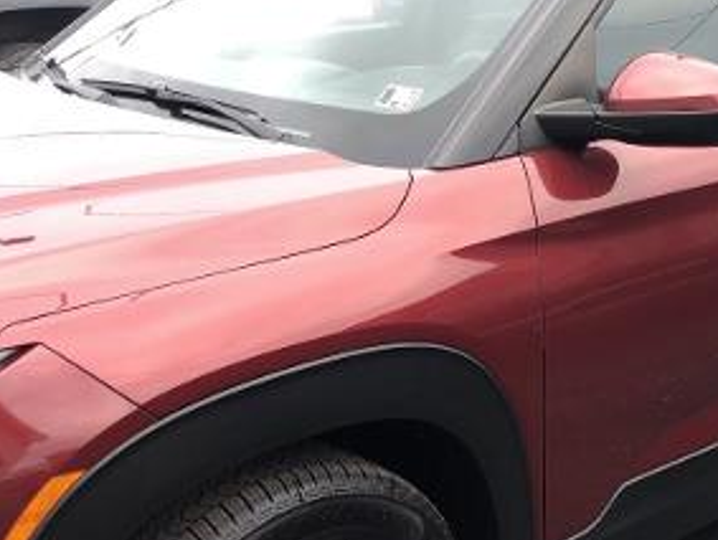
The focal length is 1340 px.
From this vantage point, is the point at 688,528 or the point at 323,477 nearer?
the point at 323,477

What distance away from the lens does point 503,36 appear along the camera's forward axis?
2485 millimetres

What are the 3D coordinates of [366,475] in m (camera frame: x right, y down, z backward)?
(0.01, 0.32, -2.13)

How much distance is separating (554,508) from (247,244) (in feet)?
2.73

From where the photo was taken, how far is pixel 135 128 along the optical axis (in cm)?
249

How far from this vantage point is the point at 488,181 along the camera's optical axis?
229 cm

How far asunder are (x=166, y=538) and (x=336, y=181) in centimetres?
63

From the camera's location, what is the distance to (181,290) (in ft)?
6.30

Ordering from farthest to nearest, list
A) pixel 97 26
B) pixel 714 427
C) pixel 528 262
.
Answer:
1. pixel 97 26
2. pixel 714 427
3. pixel 528 262

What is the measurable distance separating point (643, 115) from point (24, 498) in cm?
118

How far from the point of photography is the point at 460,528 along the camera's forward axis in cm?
242

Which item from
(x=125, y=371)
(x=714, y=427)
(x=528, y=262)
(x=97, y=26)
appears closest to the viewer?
(x=125, y=371)

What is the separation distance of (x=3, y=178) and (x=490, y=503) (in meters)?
0.97

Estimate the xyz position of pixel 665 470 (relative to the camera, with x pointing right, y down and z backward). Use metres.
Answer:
(0.61, 0.40, -2.64)

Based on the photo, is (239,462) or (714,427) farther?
(714,427)

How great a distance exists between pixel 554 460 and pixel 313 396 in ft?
1.99

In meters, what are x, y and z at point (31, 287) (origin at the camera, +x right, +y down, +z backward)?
(-0.43, 0.02, -1.84)

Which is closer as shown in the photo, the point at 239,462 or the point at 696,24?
the point at 239,462

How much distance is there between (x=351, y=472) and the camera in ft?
6.94

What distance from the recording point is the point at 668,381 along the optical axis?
2.57 m

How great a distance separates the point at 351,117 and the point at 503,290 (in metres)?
0.44

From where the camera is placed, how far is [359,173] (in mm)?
2244

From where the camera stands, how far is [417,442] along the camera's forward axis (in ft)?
7.49
